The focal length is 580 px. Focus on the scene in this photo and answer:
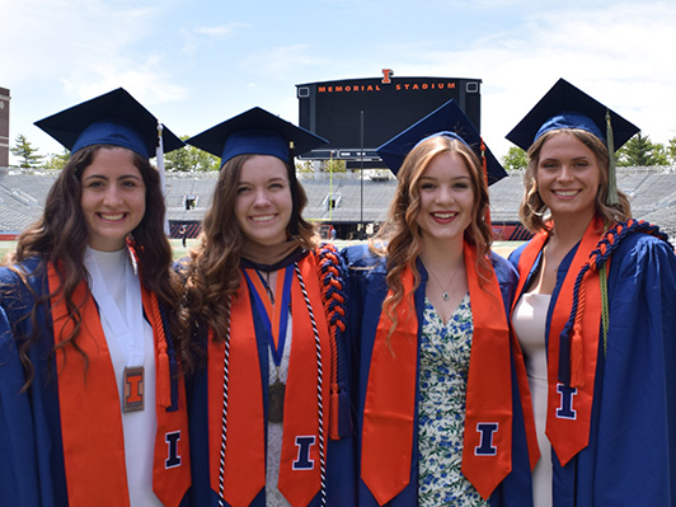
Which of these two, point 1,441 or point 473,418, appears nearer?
point 1,441

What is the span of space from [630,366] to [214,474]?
1410mm

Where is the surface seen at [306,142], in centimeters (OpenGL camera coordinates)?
(-13, 48, -248)

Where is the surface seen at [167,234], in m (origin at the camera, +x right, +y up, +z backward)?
(-0.67, 0.07, -2.24)

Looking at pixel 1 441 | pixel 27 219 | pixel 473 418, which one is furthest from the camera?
pixel 27 219

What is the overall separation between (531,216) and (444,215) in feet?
2.16

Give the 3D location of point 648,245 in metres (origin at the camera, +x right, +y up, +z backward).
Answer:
(1.05, 0.03, -1.97)

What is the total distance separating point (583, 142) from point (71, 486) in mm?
2186

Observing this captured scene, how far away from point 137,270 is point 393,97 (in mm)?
25031

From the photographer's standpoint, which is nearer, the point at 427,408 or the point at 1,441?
the point at 1,441

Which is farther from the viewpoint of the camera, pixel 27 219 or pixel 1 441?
pixel 27 219

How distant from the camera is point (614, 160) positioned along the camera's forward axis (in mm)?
2340

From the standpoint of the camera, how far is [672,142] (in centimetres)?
5017

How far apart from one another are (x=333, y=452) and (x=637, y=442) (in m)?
0.98

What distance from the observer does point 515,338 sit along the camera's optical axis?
84.6 inches

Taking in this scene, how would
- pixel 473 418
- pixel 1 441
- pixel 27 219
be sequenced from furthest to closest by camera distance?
pixel 27 219 → pixel 473 418 → pixel 1 441

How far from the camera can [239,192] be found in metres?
2.15

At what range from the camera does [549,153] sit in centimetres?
235

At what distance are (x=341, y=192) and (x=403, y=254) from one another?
123ft

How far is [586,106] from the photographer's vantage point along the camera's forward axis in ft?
7.90

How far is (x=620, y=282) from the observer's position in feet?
6.46

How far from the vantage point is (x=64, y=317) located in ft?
5.75

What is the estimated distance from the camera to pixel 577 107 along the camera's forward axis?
244cm
